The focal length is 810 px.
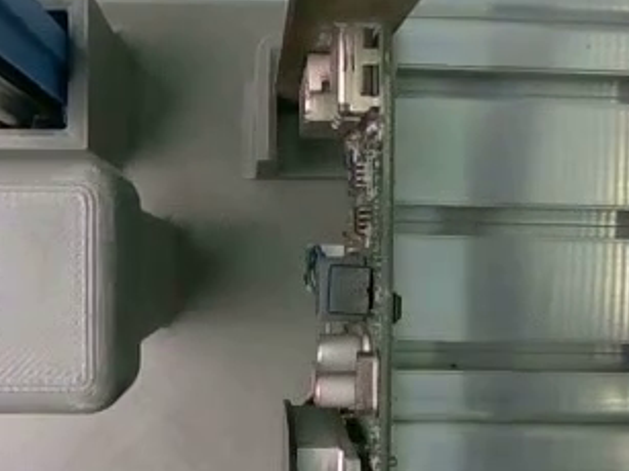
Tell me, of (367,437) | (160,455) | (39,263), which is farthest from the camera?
(160,455)

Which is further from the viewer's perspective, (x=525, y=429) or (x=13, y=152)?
(x=525, y=429)

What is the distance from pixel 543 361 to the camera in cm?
23.9

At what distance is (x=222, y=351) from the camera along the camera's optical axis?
22.7cm

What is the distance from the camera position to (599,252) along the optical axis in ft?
0.788

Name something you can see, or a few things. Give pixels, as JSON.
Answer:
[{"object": "gpu", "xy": [369, 259]}]

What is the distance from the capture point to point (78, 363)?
0.087 metres

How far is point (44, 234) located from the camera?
0.285 feet

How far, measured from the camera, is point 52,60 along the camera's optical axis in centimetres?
17.8

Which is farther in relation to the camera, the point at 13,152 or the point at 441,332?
the point at 441,332

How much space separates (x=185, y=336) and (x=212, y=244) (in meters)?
0.027

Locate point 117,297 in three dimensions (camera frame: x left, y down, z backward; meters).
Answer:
(0.022, 0.007, -0.090)

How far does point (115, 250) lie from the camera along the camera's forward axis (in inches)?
3.54

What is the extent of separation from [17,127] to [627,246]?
172 mm

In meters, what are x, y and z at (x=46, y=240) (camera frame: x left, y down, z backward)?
(0.029, 0.001, -0.087)

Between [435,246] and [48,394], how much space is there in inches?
6.48

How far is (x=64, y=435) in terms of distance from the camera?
0.223 meters

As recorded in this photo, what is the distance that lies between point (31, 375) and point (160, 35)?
16.1 cm
